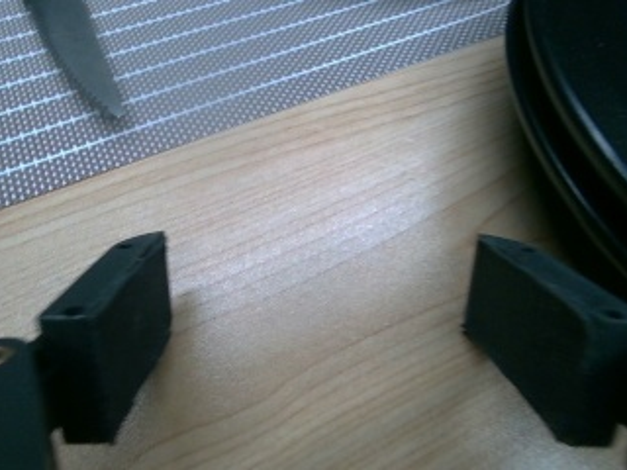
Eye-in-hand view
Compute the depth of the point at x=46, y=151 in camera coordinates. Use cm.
About 12.2 centimeters
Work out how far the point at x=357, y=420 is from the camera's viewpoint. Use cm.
About 9.4 centimeters
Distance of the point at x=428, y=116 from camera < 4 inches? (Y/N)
N
